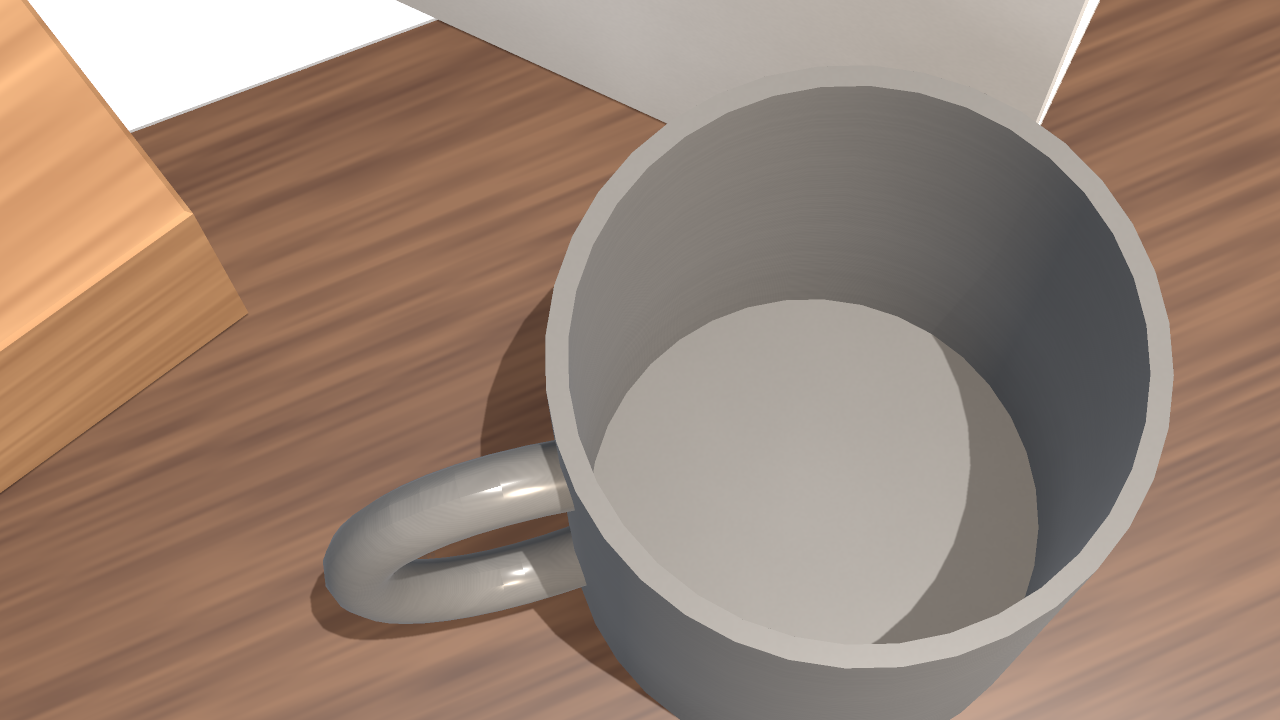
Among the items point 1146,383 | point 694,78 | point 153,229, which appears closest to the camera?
point 1146,383

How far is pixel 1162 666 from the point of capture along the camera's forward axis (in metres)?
0.399

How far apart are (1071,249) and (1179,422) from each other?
0.088 metres

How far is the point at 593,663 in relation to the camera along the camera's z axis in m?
0.400

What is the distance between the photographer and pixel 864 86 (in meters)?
0.321

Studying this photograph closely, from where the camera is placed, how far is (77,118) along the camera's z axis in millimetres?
369

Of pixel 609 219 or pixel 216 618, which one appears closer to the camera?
pixel 609 219

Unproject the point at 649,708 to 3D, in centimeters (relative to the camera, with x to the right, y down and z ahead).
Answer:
(0.2, 5.8, 39.8)

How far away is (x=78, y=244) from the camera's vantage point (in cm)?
36.4

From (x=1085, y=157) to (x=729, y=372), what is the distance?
7.6 centimetres

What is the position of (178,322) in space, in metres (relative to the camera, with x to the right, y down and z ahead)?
(-0.077, -0.006, 0.397)

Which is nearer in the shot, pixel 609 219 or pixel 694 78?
pixel 609 219

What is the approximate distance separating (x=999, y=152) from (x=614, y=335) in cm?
7.1

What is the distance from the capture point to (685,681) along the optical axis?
1.162 feet

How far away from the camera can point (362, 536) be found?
0.325 meters

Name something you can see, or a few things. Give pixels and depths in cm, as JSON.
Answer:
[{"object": "mug", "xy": [815, 408], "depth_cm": 40.7}]

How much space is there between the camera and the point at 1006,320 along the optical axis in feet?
1.240
